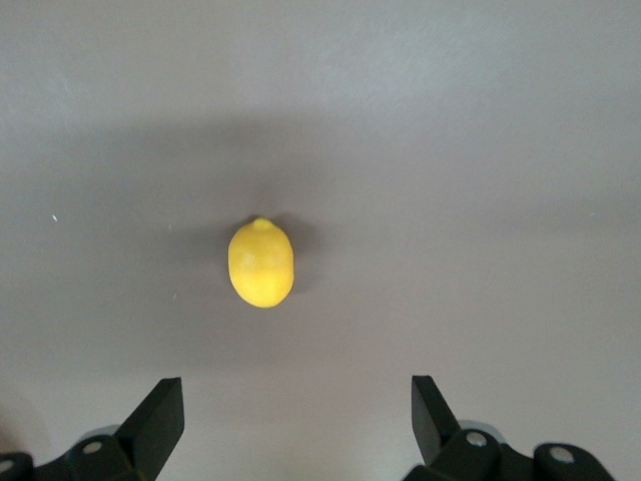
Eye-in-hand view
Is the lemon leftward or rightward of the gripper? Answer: Left.
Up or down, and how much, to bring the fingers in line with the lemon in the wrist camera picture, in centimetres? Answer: About 2.5 cm up.
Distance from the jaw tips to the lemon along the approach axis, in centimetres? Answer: 20.2 cm in the pointing direction.
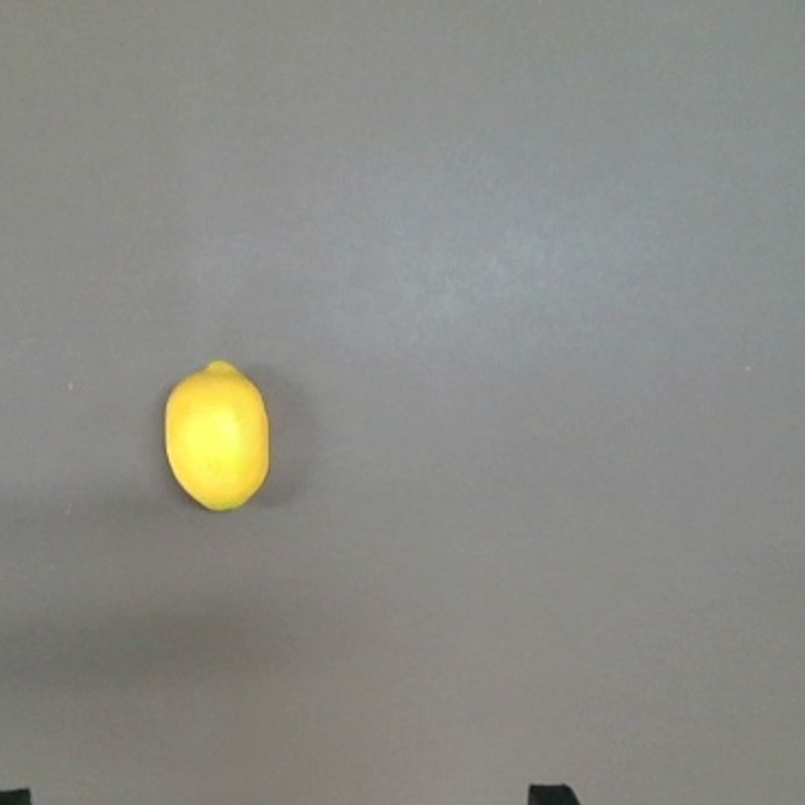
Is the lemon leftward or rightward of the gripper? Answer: Left.
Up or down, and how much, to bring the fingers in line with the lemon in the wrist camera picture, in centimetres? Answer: About 6.7 cm up.
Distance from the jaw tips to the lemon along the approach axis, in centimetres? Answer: 34.2 cm in the pointing direction.
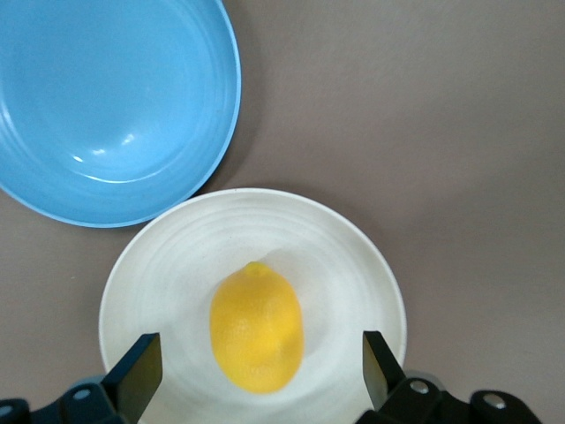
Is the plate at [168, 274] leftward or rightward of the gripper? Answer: Left.
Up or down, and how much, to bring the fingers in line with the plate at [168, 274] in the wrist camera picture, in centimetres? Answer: About 0.5 cm up.
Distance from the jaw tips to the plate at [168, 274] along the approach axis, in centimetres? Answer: 8.8 cm in the pointing direction.
